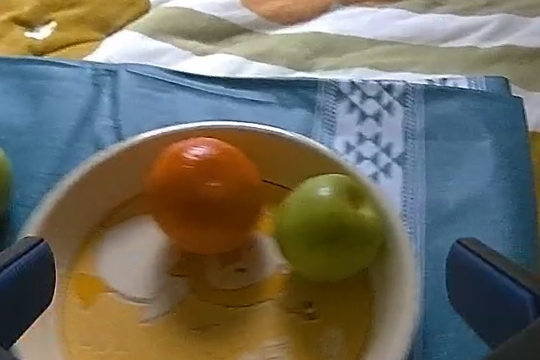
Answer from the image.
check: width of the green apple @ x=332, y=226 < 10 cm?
Yes.
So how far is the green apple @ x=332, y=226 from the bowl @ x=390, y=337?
6.1 cm.
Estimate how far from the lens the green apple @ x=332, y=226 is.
28.9 cm.
